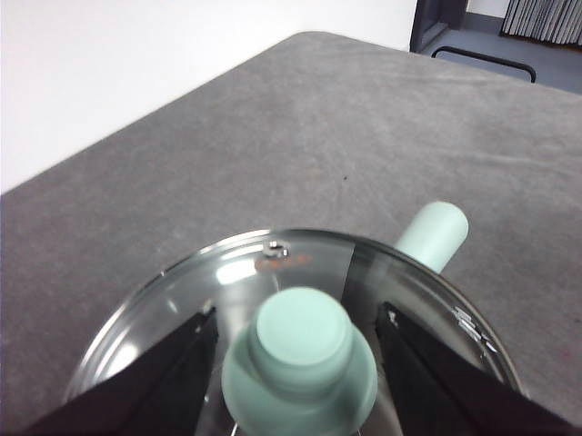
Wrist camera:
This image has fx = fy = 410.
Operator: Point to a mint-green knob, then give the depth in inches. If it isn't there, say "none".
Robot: (300, 341), 4.5 inches
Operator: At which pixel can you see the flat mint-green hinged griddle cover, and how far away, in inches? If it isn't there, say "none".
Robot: none
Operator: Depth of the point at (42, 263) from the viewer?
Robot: 14.5 inches
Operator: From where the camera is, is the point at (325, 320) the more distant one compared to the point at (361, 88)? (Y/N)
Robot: N
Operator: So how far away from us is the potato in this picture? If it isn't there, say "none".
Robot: none
